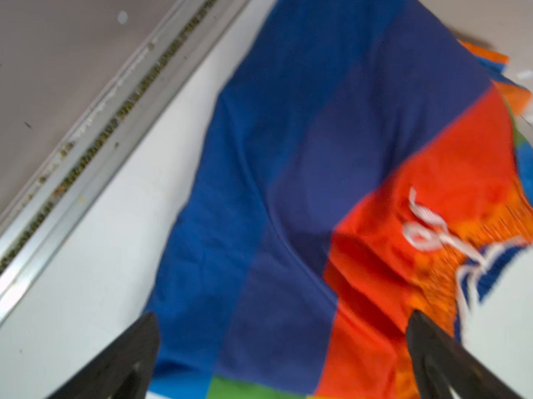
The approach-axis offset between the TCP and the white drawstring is three inches.
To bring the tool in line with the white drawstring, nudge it right.
